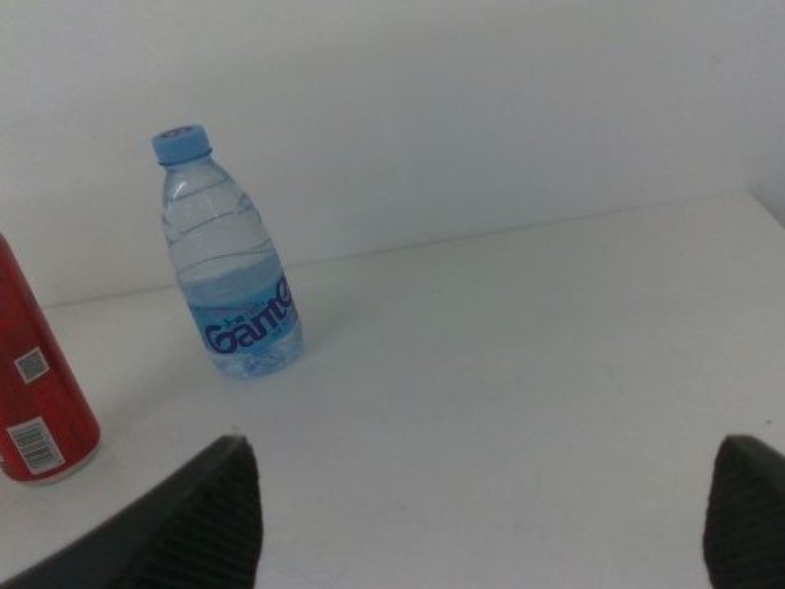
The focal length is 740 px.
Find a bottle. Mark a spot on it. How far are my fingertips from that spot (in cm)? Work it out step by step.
Where the fingertips would meet: pixel (479, 497), depth ≈ 11.9 cm
Bottle: pixel (233, 280), depth ≈ 47.1 cm
Ahead = object depth - fingertip depth = 47.1 - 11.9 = 35.2 cm
Right of the fingertips ≈ -13.5 cm
Down from the fingertips ≈ -4.3 cm
Straight-line distance = √(ahead² + right² + down²) = √(35.2² + (-13.5)² + (-4.3)²) = 37.9 cm
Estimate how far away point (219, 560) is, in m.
0.102
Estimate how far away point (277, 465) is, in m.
0.415
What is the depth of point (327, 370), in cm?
49.5
